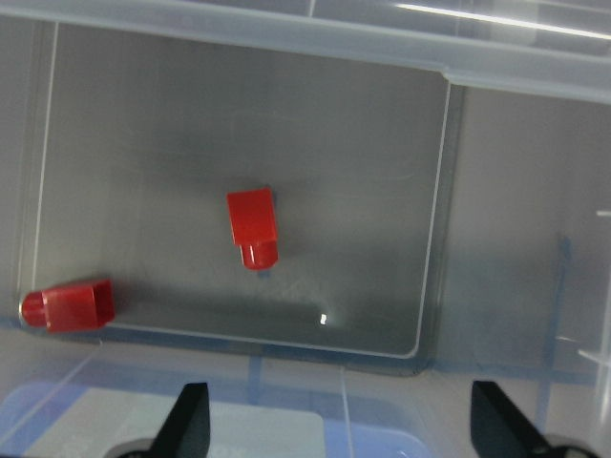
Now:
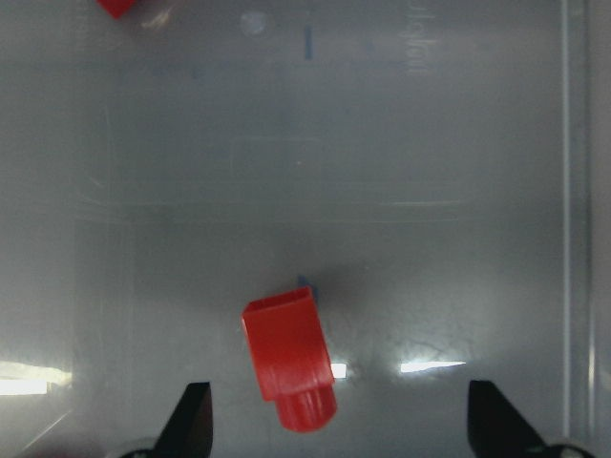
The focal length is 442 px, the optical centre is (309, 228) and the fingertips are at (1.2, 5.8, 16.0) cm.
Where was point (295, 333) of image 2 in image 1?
[257, 208]
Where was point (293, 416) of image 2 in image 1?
[251, 257]
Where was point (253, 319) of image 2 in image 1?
[233, 197]
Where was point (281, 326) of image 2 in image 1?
[249, 203]
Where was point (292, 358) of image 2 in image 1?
[254, 222]
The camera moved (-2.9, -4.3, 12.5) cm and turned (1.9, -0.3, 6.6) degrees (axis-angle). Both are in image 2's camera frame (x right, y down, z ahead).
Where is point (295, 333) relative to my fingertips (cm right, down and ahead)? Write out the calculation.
In image 1: (257, 208)
Lens distortion: small
Without the rotation = (257, 208) rotated by (-1.9, 0.3, -6.6) degrees = (258, 229)
Disparity in y = 229 - 333 = -104 px
Pixels from centre = 229 - 228 = 1 px
Depth = (focal length * move down - pixels from centre * move ahead) / disparity = (442 * (-4.3) - 1 * 12.5) / (-104) = (-1900.6 - 12.5) / (-104) = -1913.1 / (-104) = 18.4 cm
Right of the camera = (x - centre x) * depth / focal length = (295 - 309) * 18.4 / 442 = -0.6 cm
Down from the camera = (y - centre y) * depth / focal length = (333 - 228) * 18.4 / 442 = 4.4 cm
Offset = (right, down, depth) - fingertips = (-0.6, 4.4, 18.4) - (1.2, 5.8, 16.0) = (-1.8, -1.4, 2.4) cm
Between the fingers? no
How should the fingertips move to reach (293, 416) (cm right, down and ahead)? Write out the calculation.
In image 1: (251, 257)
Lens distortion: small
Without the rotation = (251, 257) rotated by (-1.9, 0.3, -6.6) degrees = (258, 278)
Disparity in y = 278 - 416 = -138 px
Pixels from centre = 278 - 228 = 50 px
Depth = (focal length * move down - pixels from centre * move ahead) / disparity = (442 * (-4.3) - 50 * 12.5) / (-138) = (-1900.6 - 625) / (-138) = -2525.6 / (-138) = 18.3 cm
Right of the camera = (x - centre x) * depth / focal length = (293 - 309) * 18.3 / 442 = -0.7 cm
Down from the camera = (y - centre y) * depth / focal length = (416 - 228) * 18.3 / 442 = 7.8 cm
Offset = (right, down, depth) - fingertips = (-0.7, 7.8, 18.3) - (1.2, 5.8, 16.0) = (-1.9, 2.0, 2.3) cm
Between the fingers? no
